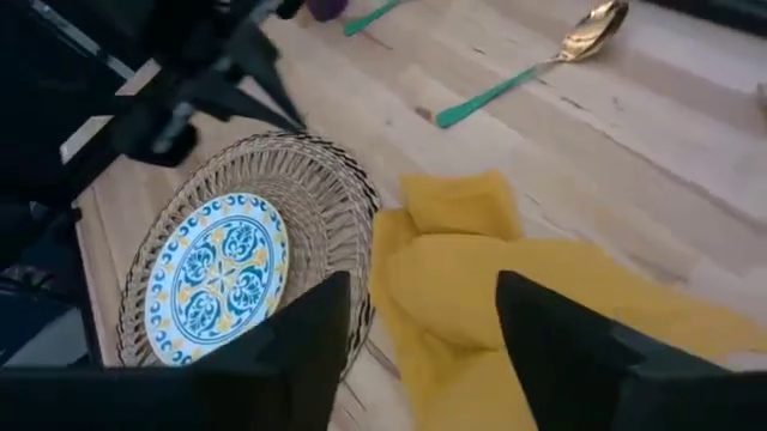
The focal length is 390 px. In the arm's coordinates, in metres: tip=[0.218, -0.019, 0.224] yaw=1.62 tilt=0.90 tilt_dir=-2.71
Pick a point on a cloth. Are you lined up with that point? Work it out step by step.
Cloth: pixel (448, 240)
Spot straight below the gripper: (525, 362)
Error right in the image ≈ -0.051 m
Error up in the image ≈ 0.107 m
Image right, in the arm's axes = (cos(yaw), sin(yaw)) = (cos(1.62), sin(1.62)) = (-0.049, 0.999)
Image up, in the arm's axes = (-sin(yaw), cos(yaw)) = (-0.999, -0.049)
Move = error right × image right + error up × image up = -0.051 × (-0.049, 0.999) + 0.107 × (-0.999, -0.049) = (-0.104, -0.056) m
Goal = tip + move = (0.218, -0.019) + (-0.104, -0.056) = (0.114, -0.075) m
Distance to move = √((-0.104)² + (-0.056)²) = 0.118 m
Lined up (within 0.02 m)? 0.118 ≥ 0.02, so no
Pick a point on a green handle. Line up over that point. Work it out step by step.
Green handle: pixel (453, 114)
Spot straight below the gripper: (525, 362)
Error right in the image ≈ -0.037 m
Error up in the image ≈ 0.255 m
Image right, in the arm's axes = (cos(yaw), sin(yaw)) = (cos(1.62), sin(1.62)) = (-0.049, 0.999)
Image up, in the arm's axes = (-sin(yaw), cos(yaw)) = (-0.999, -0.049)
Move = error right × image right + error up × image up = -0.037 × (-0.049, 0.999) + 0.255 × (-0.999, -0.049) = (-0.253, -0.049) m
Goal = tip + move = (0.218, -0.019) + (-0.253, -0.049) = (-0.035, -0.068) m
Distance to move = √((-0.253)² + (-0.049)²) = 0.258 m
Already lined up (within 0.02 m)? 0.258 ≥ 0.02, so no
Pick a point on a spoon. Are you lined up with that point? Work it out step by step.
Spoon: pixel (601, 23)
Spot straight below the gripper: (525, 362)
Error right in the image ≈ 0.115 m
Error up in the image ≈ 0.294 m
Image right, in the arm's axes = (cos(yaw), sin(yaw)) = (cos(1.62), sin(1.62)) = (-0.049, 0.999)
Image up, in the arm's axes = (-sin(yaw), cos(yaw)) = (-0.999, -0.049)
Move = error right × image right + error up × image up = 0.115 × (-0.049, 0.999) + 0.294 × (-0.999, -0.049) = (-0.299, 0.100) m
Goal = tip + move = (0.218, -0.019) + (-0.299, 0.100) = (-0.081, 0.081) m
Distance to move = √((-0.299)² + 0.100²) = 0.315 m
Lined up (within 0.02 m)? 0.315 ≥ 0.02, so no
